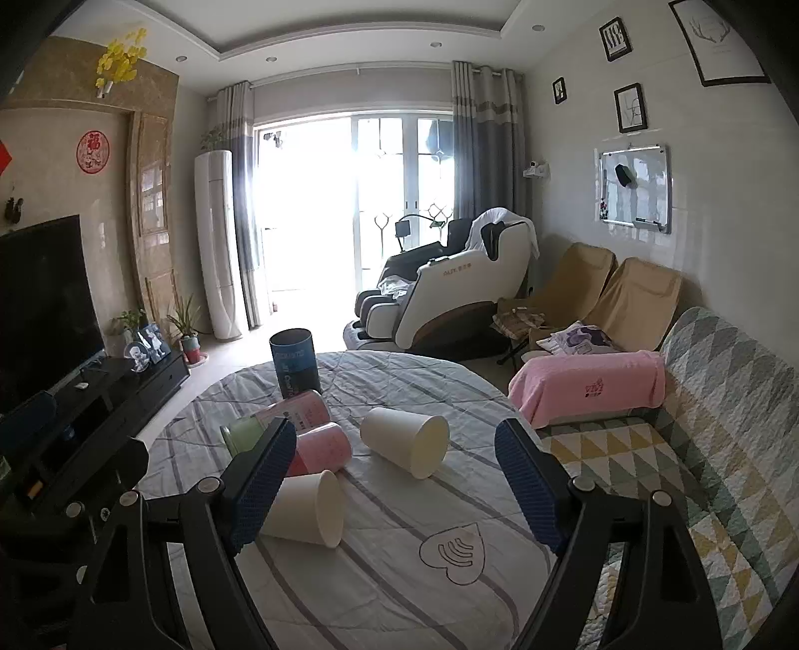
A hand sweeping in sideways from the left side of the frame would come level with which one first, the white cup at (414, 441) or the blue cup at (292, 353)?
The blue cup.
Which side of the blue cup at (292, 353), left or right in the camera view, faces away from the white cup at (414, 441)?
Left.
